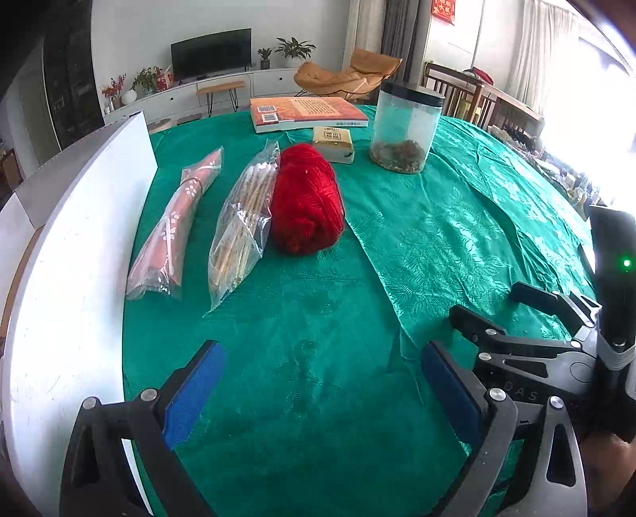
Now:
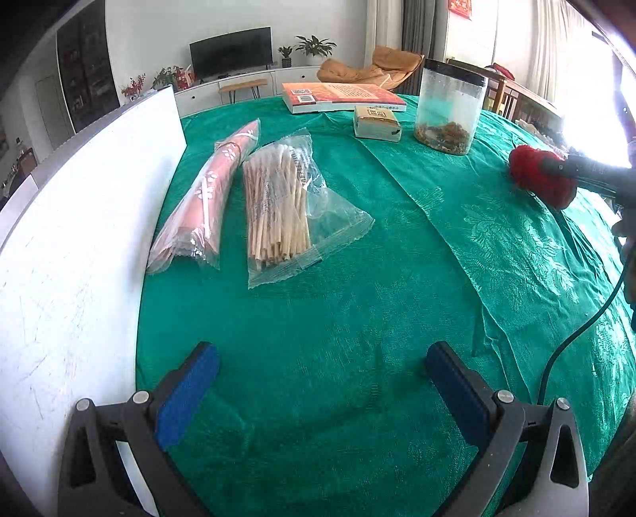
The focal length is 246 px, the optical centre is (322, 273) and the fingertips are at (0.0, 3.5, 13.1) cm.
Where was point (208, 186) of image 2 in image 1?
[171, 227]
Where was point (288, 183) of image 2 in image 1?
[239, 218]
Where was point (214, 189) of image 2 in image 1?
[176, 229]
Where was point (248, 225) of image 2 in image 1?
[208, 255]
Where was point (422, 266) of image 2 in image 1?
[349, 293]
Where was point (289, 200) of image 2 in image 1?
[239, 234]
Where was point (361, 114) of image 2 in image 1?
[316, 138]
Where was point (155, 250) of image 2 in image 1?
[131, 279]
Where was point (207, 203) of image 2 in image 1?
[170, 244]
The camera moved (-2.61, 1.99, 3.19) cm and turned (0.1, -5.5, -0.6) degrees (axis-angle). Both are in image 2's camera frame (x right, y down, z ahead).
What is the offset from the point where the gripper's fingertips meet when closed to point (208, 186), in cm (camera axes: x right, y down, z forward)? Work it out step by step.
Same point in image 1: (171, 227)
Lens distortion: too large to triangulate
Depth: about 14.3 cm
Right of the camera: about -7.5 cm
Down from the camera: about -5.8 cm
From the fingertips = (right, down, depth) - fingertips = (-7.5, -5.8, 14.3) - (0.0, 3.5, 13.1) = (-7.5, -9.3, 1.2) cm
Between the fingers? no
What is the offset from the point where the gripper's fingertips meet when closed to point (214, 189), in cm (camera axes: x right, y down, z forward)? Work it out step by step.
Same point in image 1: (176, 229)
Lens distortion: large, but it mostly cancels out here
With the camera's turn undone = (176, 229) rotated by (-0.1, 5.5, 0.6) degrees = (207, 230)
Parallax in y = 230 - 189 = 41 px
Pixels from centre = 230 - 273 = -43 px
Depth = (focal length * move down - pixels from centre * move ahead) / parallax = (246 * 1.99 - (-43) * 3.19) / 41 = (489.54 - (-137.17)) / 41 = 626.71 / 41 = 15.3 cm
Right of the camera: about -7.5 cm
Down from the camera: about -5.9 cm
From the fingertips = (right, down, depth) - fingertips = (-7.5, -5.9, 15.3) - (0.0, 3.5, 13.1) = (-7.5, -9.4, 2.2) cm
Between the fingers? no
